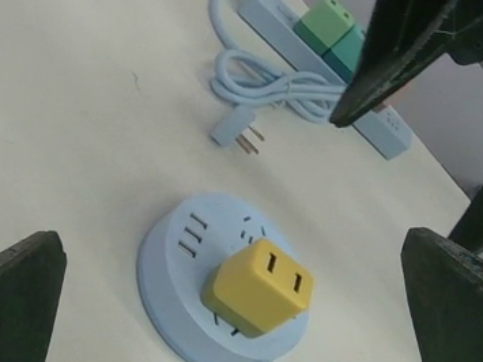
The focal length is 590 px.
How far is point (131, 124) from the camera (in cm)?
40.3
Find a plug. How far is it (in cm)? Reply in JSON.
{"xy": [257, 290], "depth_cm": 29.5}
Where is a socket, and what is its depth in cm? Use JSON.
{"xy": [185, 263], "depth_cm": 32.3}
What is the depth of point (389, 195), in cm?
59.1
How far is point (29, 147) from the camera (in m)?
0.336
